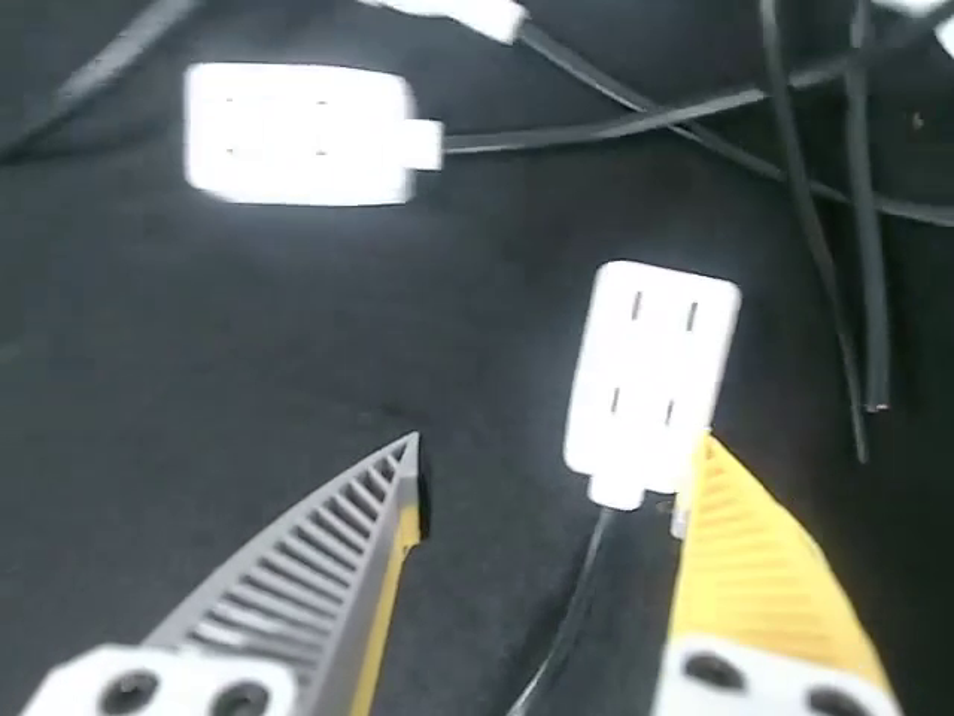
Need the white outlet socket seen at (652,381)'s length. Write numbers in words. Six centimetres
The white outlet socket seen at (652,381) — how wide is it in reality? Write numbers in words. Three centimetres
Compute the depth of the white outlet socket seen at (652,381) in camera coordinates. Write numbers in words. Fifteen centimetres
